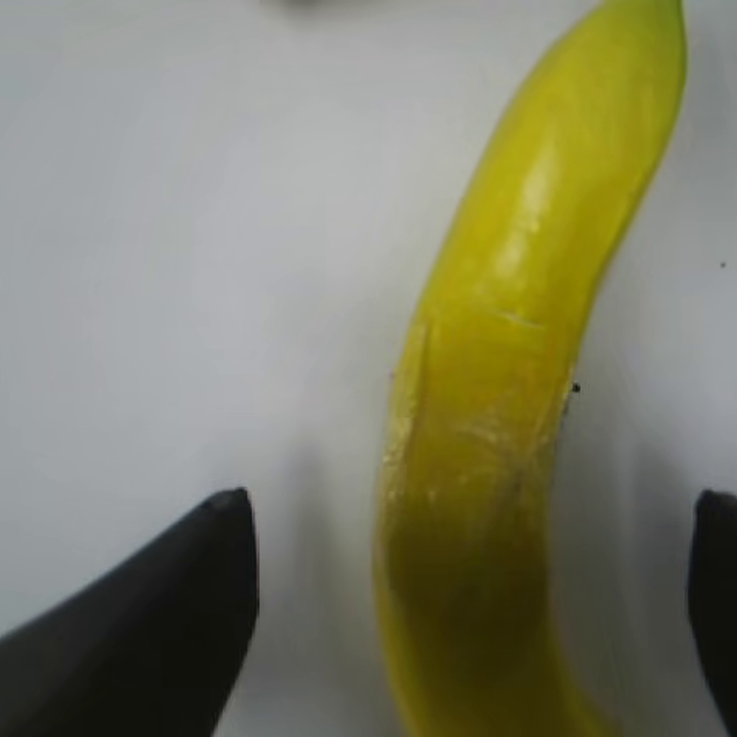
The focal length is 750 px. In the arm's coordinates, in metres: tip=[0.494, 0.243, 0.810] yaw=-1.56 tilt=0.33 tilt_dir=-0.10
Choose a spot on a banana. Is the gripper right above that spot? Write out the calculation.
Banana: at (518, 401)
Spot straight below the gripper: (468, 520)
Offset right in the image ≈ 0.009 m
Offset up in the image ≈ 0.022 m
Image right, in the arm's axes = (cos(yaw), sin(yaw)) = (cos(-1.56), sin(-1.56)) = (0.011, -1.000)
Image up, in the arm's axes = (-sin(yaw), cos(yaw)) = (1.000, 0.011)
Move = offset right × image right + offset up × image up = 0.009 × (0.011, -1.000) + 0.022 × (1.000, 0.011) = (0.022, -0.009) m
New position = tip + move = (0.494, 0.243) + (0.022, -0.009) = (0.516, 0.234) m
Length of the move = √(0.022² + (-0.009)²) = 0.024 m
Lined up (within 0.02 m)? 0.024 ≥ 0.02, so no
